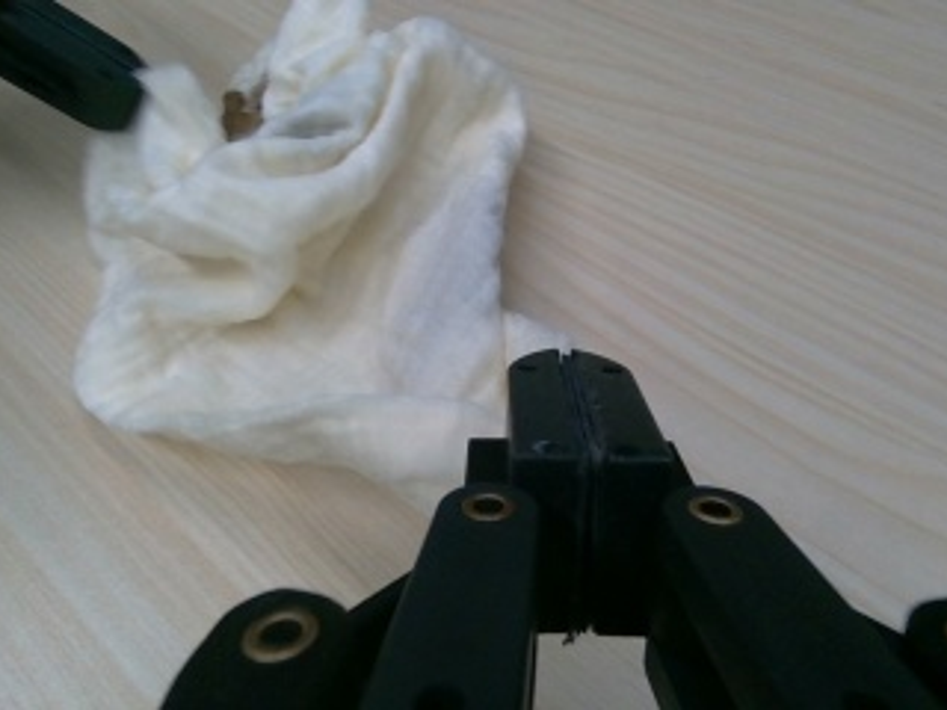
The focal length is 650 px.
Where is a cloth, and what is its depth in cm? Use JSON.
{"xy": [306, 335], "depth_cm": 18.7}
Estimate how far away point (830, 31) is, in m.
0.285
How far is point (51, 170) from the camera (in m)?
0.237
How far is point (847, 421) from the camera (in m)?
0.176
